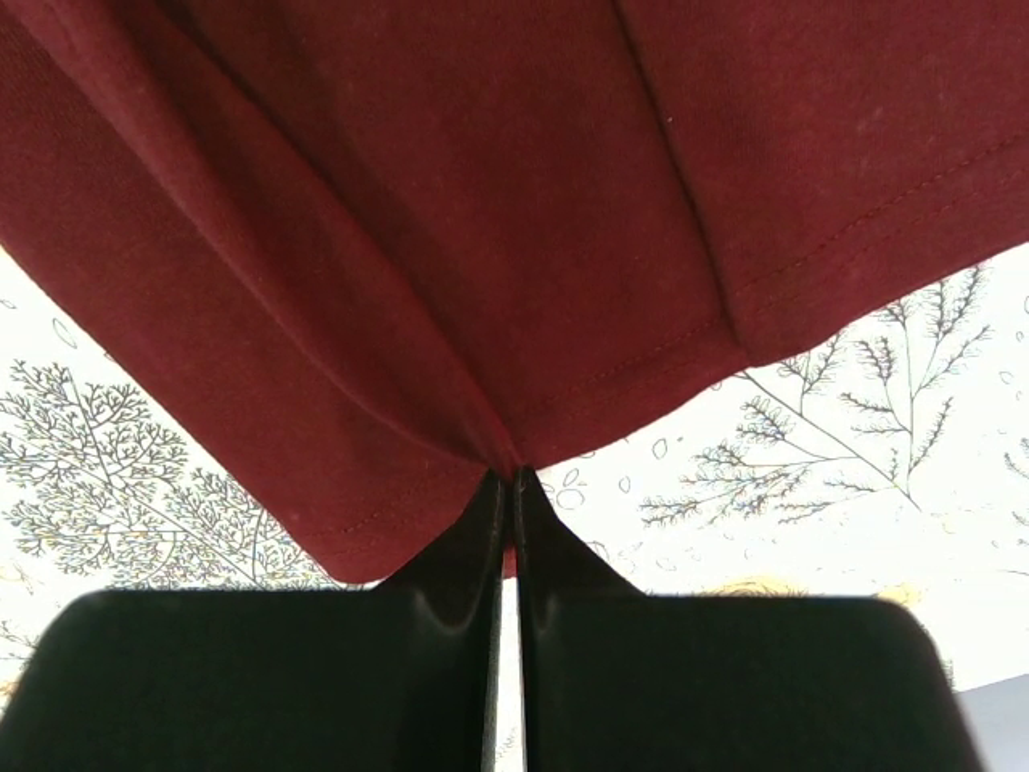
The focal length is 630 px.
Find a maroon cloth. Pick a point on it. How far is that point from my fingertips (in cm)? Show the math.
Where the fingertips would meet: pixel (509, 474), depth ≈ 14.9 cm
Maroon cloth: pixel (402, 245), depth ≈ 13.3 cm
Ahead = object depth - fingertip depth = 13.3 - 14.9 = -1.6 cm
Right of the fingertips ≈ -2.2 cm
Down from the fingertips ≈ -5.0 cm
Straight-line distance = sqrt(ahead^2 + right^2 + down^2) = sqrt((-1.6)^2 + (-2.2)^2 + (-5.0)^2) = 5.7 cm
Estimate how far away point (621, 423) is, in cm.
15.9
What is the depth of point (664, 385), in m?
0.155
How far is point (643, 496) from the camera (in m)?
0.181
